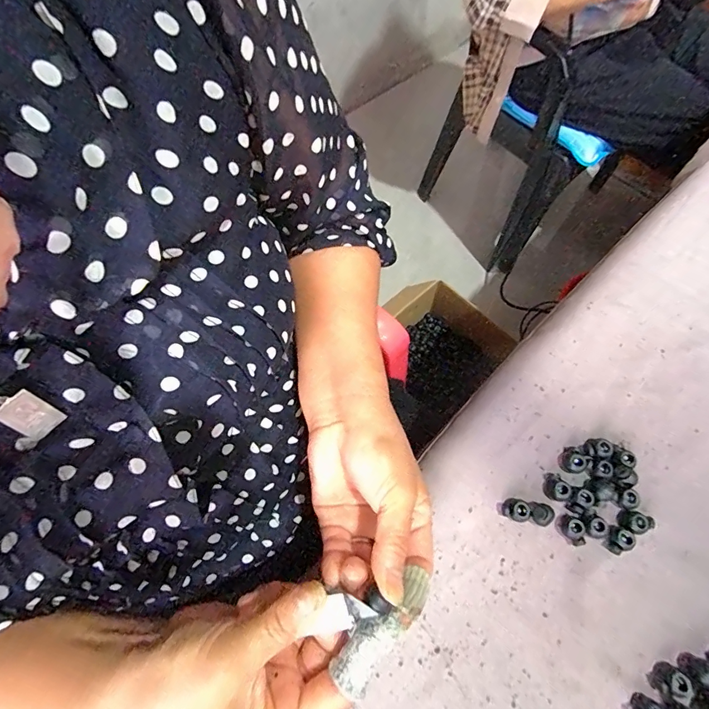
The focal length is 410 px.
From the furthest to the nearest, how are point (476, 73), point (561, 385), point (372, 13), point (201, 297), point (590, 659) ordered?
point (372, 13) → point (476, 73) → point (561, 385) → point (590, 659) → point (201, 297)

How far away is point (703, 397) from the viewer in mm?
345

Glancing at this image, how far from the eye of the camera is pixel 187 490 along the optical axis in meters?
0.23

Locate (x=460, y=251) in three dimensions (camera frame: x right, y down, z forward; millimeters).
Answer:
(281, -273, 1086)

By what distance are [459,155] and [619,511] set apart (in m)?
1.28

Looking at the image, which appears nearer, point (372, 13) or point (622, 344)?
point (622, 344)

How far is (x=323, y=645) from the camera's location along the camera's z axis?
233mm

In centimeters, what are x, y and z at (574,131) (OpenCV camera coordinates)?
(41.1, -41.5, 76.1)

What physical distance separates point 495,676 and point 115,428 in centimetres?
28.0

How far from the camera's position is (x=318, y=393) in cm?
27.9

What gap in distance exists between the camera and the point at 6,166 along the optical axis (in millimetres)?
132

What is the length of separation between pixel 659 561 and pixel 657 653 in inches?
2.28

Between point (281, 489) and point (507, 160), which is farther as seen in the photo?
point (507, 160)

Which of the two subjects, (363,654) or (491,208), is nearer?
(363,654)

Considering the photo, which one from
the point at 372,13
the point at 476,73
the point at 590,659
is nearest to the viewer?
the point at 590,659

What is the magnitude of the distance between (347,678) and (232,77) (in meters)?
0.29

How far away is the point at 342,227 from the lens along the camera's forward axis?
0.32 m

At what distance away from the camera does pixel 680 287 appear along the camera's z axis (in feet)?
1.26

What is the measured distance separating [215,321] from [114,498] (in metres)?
0.10

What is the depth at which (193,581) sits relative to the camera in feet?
1.00

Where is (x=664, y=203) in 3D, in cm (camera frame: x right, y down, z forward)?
(33.2, -16.2, 43.7)

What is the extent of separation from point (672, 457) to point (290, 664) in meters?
0.32

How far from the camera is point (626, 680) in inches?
10.42
